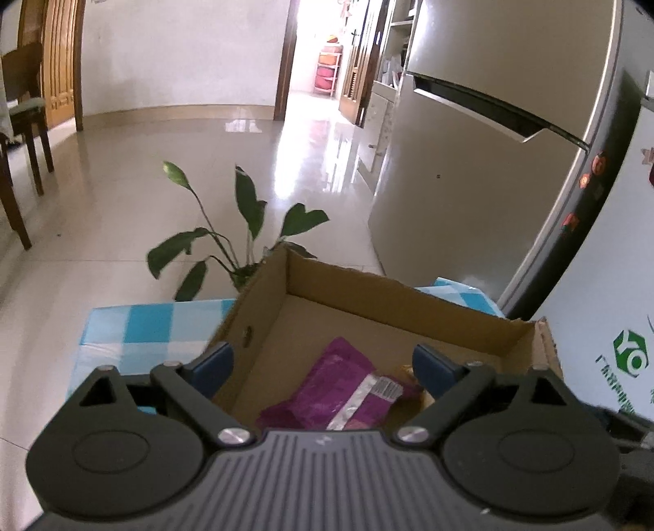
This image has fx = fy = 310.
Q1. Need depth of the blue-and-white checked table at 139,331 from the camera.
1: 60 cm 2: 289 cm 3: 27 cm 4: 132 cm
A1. 3

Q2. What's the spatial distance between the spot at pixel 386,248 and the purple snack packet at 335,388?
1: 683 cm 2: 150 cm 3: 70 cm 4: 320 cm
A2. 3

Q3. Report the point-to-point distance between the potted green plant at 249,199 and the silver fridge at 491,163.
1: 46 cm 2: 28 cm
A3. 1

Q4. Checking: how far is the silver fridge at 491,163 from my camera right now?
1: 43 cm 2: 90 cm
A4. 1

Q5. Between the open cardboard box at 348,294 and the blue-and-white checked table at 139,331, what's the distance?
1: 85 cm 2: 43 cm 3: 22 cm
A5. 3

